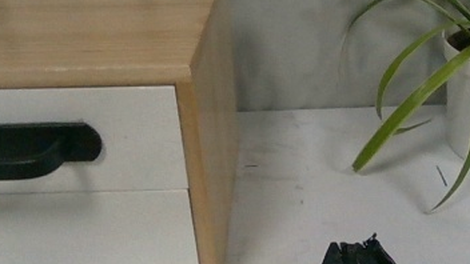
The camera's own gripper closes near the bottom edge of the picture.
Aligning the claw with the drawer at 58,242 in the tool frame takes 17 cm left and 19 cm down.
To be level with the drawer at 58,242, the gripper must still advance 22 cm.
